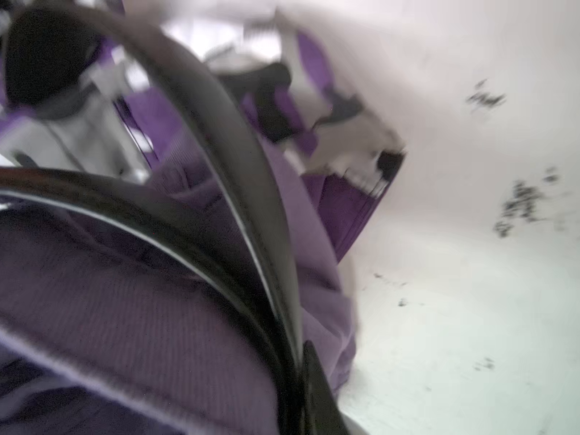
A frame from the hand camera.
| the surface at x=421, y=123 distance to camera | 22.9 centimeters |
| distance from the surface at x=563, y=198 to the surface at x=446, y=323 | 13.7 centimeters |
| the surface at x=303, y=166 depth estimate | 16.8 centimeters |
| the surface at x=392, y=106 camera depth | 23.5 centimeters |
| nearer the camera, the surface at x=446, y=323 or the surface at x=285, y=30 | The surface at x=285, y=30 |
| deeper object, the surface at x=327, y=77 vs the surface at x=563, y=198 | The surface at x=563, y=198 |
